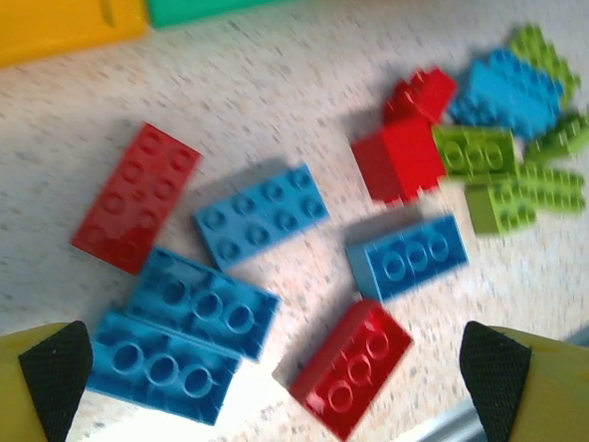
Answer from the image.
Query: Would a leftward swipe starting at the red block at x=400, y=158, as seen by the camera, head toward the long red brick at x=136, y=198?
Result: yes
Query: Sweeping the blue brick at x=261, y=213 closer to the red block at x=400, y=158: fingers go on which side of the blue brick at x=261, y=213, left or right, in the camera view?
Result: left
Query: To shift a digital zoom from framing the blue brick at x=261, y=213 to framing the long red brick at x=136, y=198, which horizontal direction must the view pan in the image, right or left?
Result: left
